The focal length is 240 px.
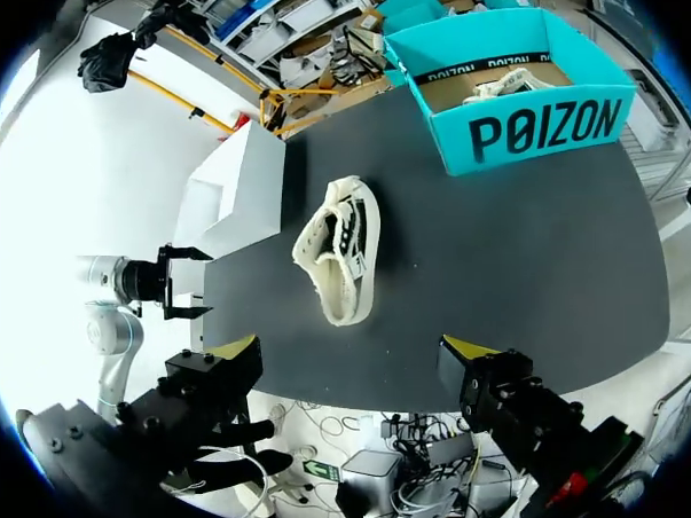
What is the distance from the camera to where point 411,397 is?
1.075 feet

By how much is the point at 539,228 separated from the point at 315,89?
80.18 inches

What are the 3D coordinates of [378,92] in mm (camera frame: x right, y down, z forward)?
(227, -1178, 1403)

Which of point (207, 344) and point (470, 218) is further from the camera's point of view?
point (207, 344)

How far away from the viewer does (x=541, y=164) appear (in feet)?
0.922

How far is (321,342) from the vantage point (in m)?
0.436

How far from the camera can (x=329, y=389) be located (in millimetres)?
405

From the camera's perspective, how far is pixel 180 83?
1267mm

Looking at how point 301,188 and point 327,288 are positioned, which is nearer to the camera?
point 327,288

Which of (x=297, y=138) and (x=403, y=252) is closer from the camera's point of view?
(x=403, y=252)

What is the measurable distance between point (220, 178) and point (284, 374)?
2.165ft

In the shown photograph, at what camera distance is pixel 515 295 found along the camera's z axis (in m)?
0.283

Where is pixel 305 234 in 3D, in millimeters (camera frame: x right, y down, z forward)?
(-65, -40, 387)

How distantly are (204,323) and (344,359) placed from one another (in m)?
0.543

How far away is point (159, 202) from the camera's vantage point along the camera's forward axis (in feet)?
4.123

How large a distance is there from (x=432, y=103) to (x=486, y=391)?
528 mm

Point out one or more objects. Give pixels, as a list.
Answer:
- teal shoebox (543, 126)

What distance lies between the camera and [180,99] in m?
0.919
